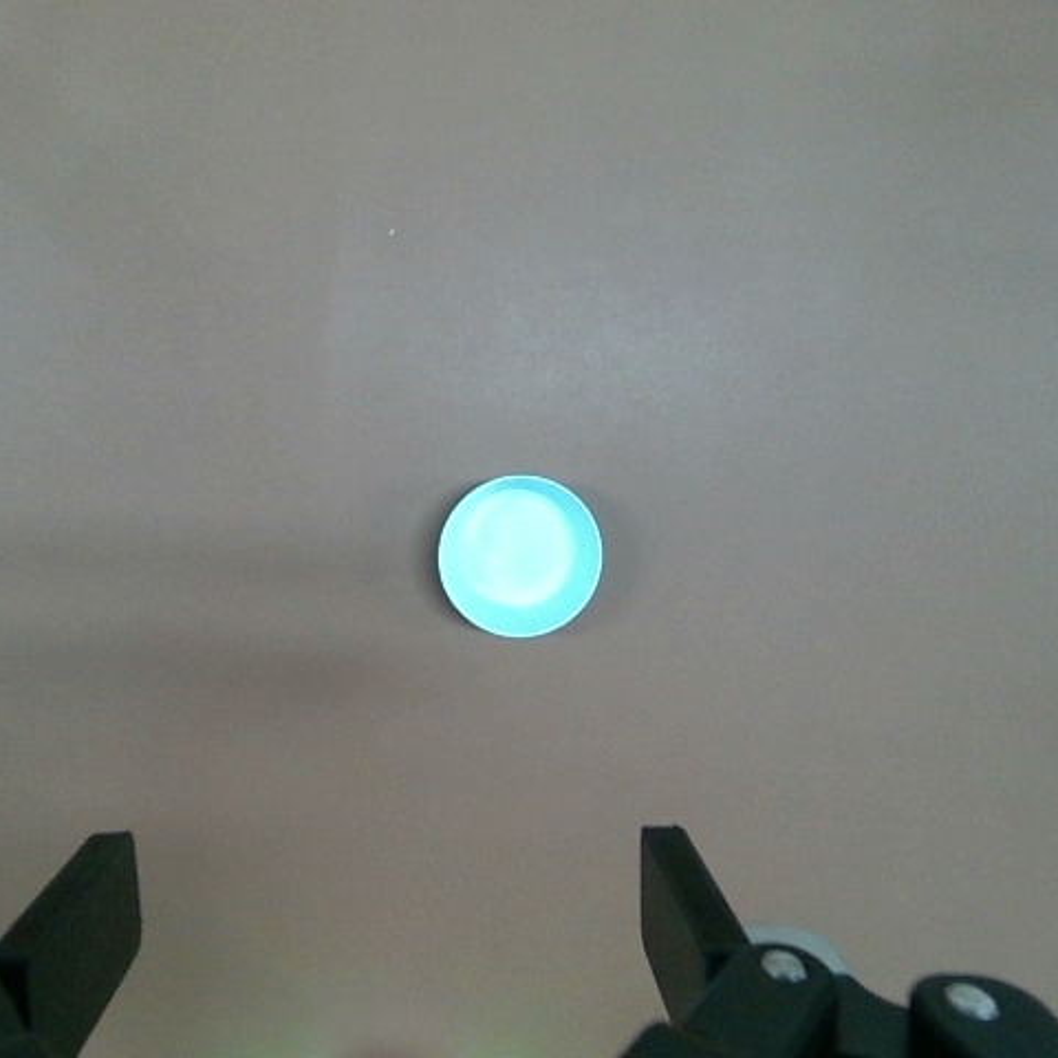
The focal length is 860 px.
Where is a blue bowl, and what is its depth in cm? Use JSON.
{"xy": [521, 541], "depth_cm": 66.2}
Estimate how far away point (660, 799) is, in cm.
69.7
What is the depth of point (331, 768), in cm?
69.2
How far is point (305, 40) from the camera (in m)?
0.622
